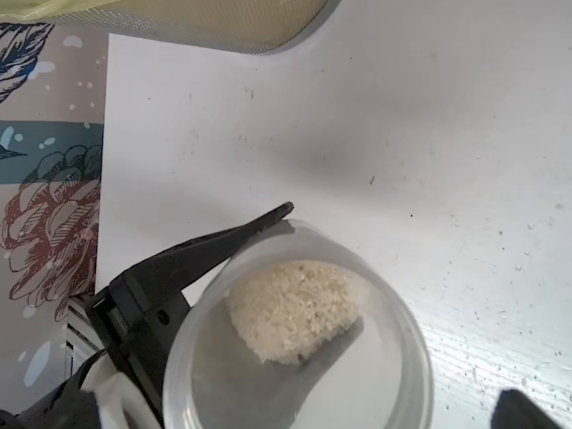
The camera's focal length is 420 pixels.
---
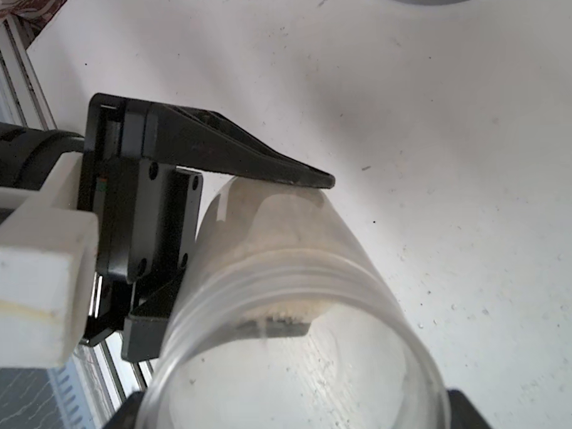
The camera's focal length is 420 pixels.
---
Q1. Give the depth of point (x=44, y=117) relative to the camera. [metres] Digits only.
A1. 0.553

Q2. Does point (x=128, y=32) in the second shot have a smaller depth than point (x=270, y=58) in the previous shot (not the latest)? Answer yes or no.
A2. no

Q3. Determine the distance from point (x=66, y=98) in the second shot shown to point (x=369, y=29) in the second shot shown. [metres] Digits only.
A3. 0.396

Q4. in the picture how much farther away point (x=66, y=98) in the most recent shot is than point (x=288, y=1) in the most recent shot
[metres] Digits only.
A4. 0.132

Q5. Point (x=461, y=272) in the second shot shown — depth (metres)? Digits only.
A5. 0.325

